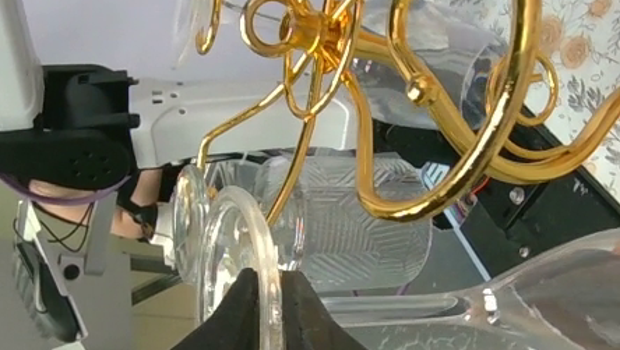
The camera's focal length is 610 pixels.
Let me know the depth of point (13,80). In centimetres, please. 41.8 cm
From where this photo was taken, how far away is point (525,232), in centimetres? 53.3 cm
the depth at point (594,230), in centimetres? 47.1 cm
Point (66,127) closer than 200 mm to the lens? No
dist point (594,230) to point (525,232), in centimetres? 6.9 cm
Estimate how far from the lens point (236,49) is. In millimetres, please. 822 mm
